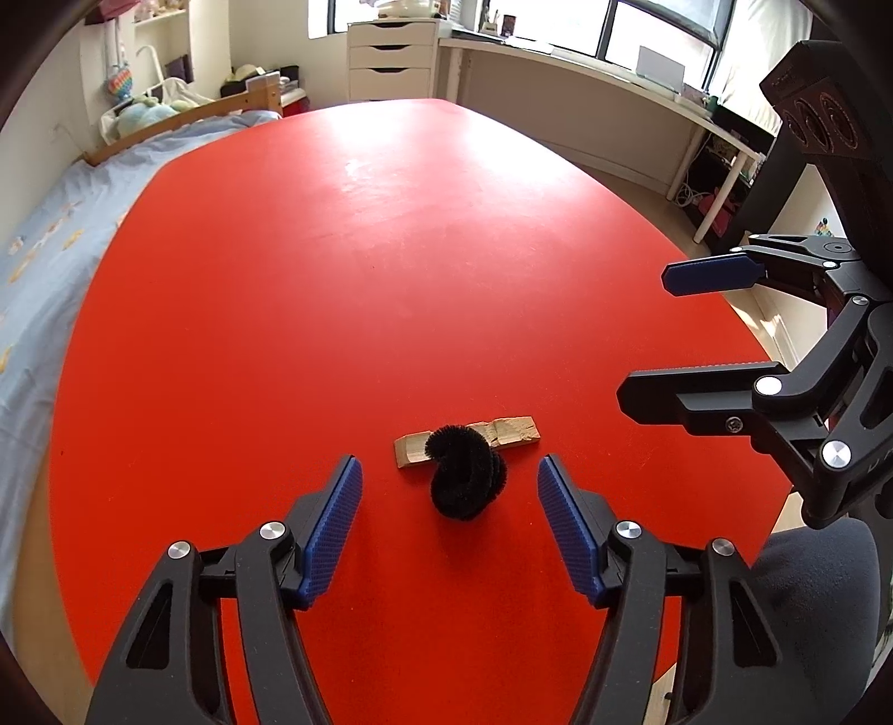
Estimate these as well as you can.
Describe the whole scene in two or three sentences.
A bright red surface fills most of the view, with a fuzzy black coil and a small strip of wood lying on it between two blue-padded gripper fingers. A second dark gripper reaches in from the right, above someone's or something's blue-grey fabric-covered shape. Behind are a bed with a light blue cover, a white drawer unit, and a long white desk under bright windows.

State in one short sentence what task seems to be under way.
A gripper seems to be lined up to pick up a fuzzy black coil.

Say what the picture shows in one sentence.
The picture shows a black fuzzy coil and a piece of wood on a red surface in a bright room, with gripper fingers on either side and another gripper at the right.

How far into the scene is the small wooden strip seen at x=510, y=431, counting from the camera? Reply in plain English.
Depth: 14.0 centimeters.

